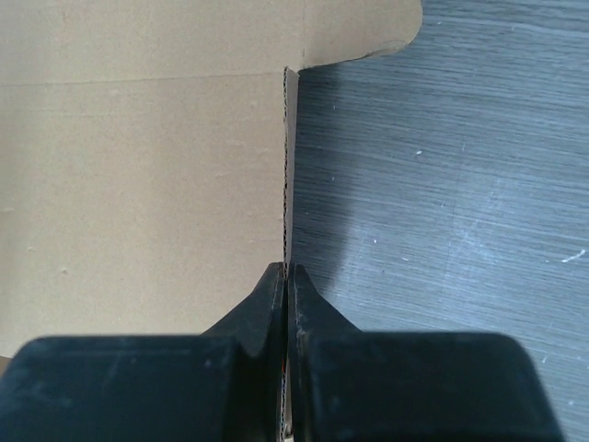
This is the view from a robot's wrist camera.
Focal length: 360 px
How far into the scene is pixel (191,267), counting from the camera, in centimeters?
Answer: 23.5 centimeters
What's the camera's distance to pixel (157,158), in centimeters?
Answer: 21.9 centimeters
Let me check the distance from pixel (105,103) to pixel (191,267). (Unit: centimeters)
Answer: 12.0 centimeters
